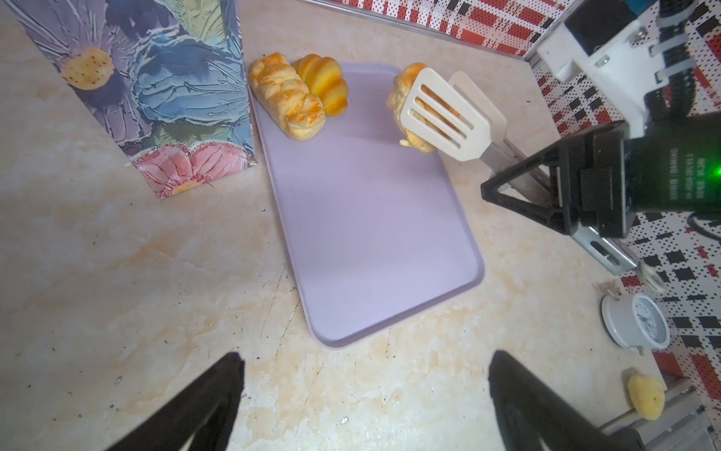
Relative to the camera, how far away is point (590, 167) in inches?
6.60

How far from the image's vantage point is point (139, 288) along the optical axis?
0.246 metres

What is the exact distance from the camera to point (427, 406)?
299mm

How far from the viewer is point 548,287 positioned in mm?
423

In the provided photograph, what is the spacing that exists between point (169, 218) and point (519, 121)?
643mm

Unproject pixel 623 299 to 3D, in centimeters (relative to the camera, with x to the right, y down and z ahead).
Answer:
(43.4, 12.1, 42.7)

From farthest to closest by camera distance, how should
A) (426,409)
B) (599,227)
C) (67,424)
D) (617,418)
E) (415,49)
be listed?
1. (415,49)
2. (617,418)
3. (426,409)
4. (67,424)
5. (599,227)

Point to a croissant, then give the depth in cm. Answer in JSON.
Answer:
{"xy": [323, 83], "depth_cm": 34.8}

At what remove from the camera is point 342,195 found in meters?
0.348

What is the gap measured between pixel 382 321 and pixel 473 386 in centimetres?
14.6

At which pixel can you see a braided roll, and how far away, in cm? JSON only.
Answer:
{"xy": [286, 102], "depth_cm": 31.5}

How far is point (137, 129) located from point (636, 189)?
14.03 inches

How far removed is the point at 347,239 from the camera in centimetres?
32.9

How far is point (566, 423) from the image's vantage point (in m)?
0.062

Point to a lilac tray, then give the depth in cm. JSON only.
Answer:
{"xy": [370, 233], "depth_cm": 34.3}

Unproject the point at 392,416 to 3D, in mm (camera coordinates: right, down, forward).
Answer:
(29, 202, 284)

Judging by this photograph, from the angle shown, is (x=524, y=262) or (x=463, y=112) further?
(x=524, y=262)

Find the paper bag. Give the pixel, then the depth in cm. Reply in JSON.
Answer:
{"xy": [156, 77], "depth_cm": 17.1}

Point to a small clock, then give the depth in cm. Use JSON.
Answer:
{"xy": [635, 322], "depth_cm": 39.9}

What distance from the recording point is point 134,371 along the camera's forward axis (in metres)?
0.226

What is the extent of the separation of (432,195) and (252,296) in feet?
0.927

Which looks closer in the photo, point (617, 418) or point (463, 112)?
point (463, 112)
